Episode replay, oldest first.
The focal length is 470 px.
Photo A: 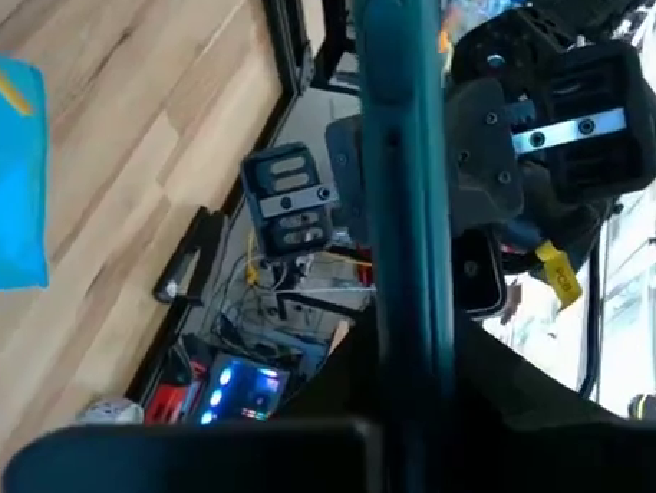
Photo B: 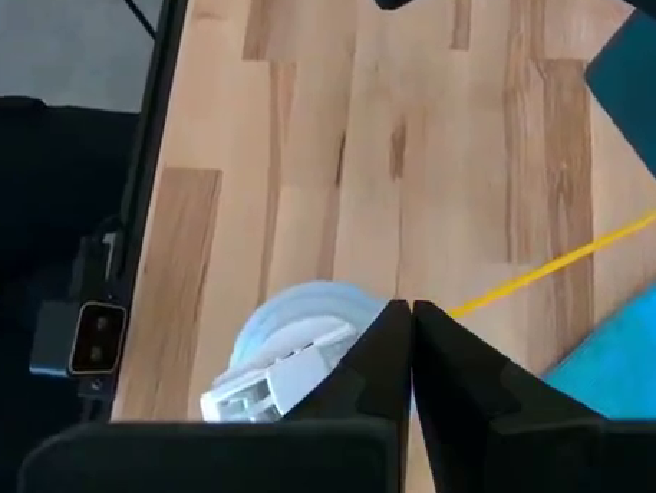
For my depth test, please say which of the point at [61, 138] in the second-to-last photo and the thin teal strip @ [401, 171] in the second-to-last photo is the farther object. The point at [61, 138] in the second-to-last photo.
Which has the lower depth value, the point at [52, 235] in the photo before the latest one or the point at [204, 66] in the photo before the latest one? The point at [52, 235] in the photo before the latest one.
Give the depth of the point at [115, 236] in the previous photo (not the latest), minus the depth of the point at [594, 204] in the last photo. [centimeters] 13.1 cm.
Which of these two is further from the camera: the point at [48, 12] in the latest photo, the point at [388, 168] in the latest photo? The point at [48, 12] in the latest photo.
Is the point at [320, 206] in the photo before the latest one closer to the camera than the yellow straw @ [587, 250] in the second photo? Yep.
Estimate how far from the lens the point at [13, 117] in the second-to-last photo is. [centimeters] 28.2 cm.
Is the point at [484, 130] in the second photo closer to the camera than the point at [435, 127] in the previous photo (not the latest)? Nope.
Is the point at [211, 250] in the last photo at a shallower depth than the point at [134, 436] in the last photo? Nope.
